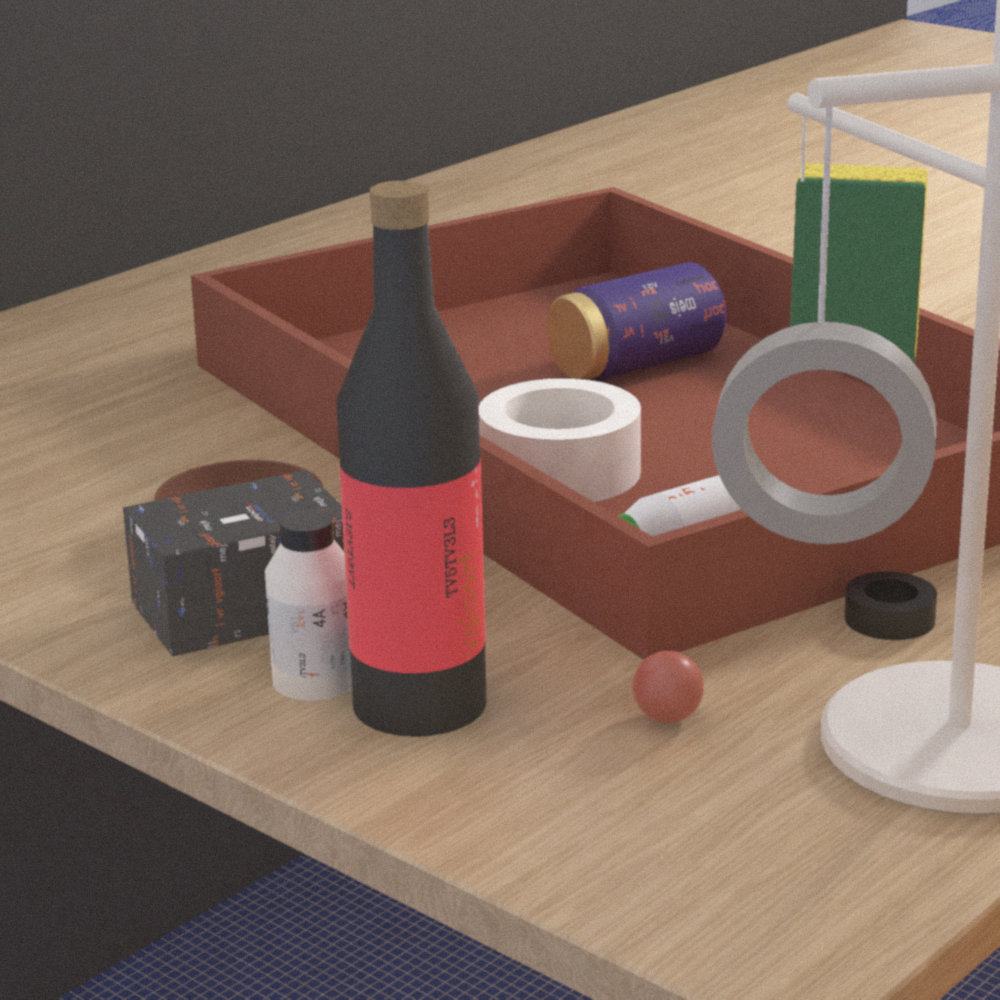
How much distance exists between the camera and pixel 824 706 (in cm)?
128.0

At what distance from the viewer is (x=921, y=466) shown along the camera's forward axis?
1.092 m

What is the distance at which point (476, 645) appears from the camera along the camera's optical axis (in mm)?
1257

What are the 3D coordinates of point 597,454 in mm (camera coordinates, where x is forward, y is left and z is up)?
(1520, -65, 30)

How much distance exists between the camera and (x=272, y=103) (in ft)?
6.868

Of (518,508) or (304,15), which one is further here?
(304,15)

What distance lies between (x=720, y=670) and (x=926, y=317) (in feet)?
1.421

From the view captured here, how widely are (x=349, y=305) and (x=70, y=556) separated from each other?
1.439 ft

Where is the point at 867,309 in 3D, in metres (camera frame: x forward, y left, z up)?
(1.224, -0.197, 0.102)

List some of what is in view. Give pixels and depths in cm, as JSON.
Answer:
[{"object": "bottle", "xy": [411, 494], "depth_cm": 119.8}, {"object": "ball", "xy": [668, 687], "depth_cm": 124.3}]

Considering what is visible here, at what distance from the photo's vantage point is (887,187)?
3.920 feet

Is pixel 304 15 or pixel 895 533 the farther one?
pixel 304 15

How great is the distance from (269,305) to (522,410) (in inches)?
11.85

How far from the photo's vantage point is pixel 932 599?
1.356m

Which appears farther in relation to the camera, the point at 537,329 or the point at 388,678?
the point at 537,329

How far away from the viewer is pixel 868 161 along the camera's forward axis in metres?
2.283

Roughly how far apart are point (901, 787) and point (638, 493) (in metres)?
0.413

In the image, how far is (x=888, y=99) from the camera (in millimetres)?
1060
